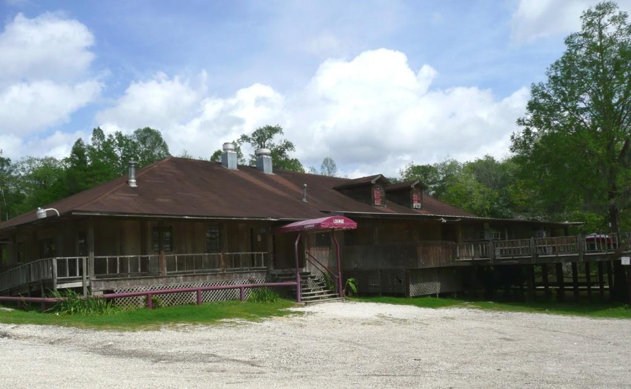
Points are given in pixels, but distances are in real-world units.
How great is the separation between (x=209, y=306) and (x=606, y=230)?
33829 millimetres

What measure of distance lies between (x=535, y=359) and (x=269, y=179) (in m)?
22.7

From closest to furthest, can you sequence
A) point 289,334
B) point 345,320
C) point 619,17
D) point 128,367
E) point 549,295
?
point 128,367 < point 289,334 < point 345,320 < point 619,17 < point 549,295

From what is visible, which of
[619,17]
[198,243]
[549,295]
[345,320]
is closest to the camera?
[345,320]

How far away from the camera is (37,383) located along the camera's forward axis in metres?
9.04

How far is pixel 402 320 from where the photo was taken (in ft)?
62.1

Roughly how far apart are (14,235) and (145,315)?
44.2 ft

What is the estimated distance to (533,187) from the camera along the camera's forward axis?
30047 millimetres

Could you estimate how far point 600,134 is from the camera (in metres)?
27.1

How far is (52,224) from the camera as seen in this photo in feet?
76.3

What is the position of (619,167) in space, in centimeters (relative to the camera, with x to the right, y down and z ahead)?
(1369, -122, 2634)

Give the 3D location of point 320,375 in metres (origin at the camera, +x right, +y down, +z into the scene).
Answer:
(0.09, 3.15, 10.18)

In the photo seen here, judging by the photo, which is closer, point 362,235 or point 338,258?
point 338,258

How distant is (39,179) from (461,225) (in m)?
58.2

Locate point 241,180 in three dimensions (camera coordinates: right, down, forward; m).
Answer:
(-3.83, -0.74, 30.47)

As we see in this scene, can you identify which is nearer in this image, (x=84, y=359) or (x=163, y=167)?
(x=84, y=359)

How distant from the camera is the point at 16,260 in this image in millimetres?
27125

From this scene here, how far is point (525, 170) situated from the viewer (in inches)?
1156

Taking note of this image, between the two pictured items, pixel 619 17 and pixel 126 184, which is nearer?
pixel 126 184

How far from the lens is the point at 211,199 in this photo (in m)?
24.8

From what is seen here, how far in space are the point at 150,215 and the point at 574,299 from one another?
22.3 meters

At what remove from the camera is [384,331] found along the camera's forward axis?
1628cm

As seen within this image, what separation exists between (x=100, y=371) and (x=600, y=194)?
24271mm
